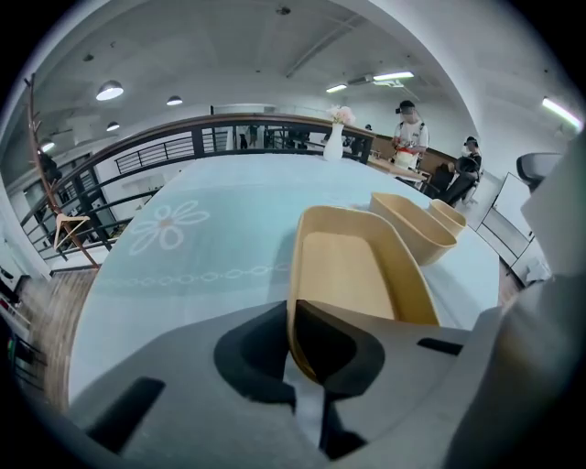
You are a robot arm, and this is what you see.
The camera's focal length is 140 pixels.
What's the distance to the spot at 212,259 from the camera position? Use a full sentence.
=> The depth of the spot at 212,259 is 14.7 centimetres.
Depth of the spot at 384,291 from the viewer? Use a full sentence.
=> From the lens, the spot at 384,291 is about 13.8 centimetres away.
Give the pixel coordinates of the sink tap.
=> I'd need a view that shows the sink tap, and this one doesn't.
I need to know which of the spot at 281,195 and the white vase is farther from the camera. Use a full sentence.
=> From the camera's viewpoint, the farther of the spot at 281,195 and the white vase is the white vase.
